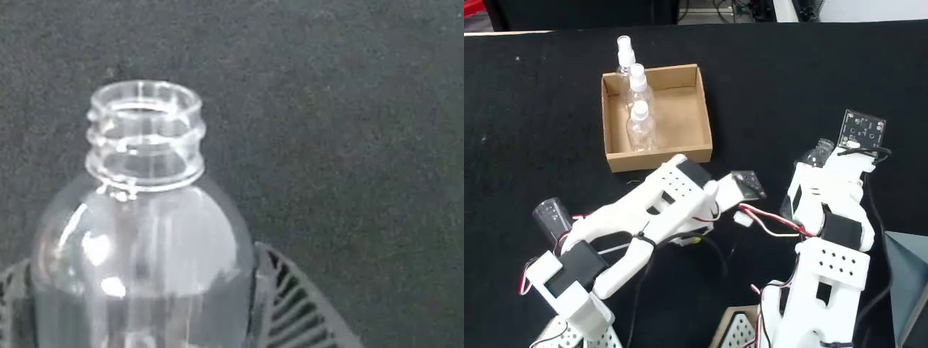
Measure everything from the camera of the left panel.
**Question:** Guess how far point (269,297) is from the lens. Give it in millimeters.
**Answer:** 116 mm

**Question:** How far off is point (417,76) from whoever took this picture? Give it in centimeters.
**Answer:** 24.9 cm

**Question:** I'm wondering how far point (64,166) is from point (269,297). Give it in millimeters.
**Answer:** 136 mm

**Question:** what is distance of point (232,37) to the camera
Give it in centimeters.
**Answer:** 25.1 cm

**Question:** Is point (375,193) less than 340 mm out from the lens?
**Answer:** yes

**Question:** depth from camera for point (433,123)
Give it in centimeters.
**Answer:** 24.3 cm

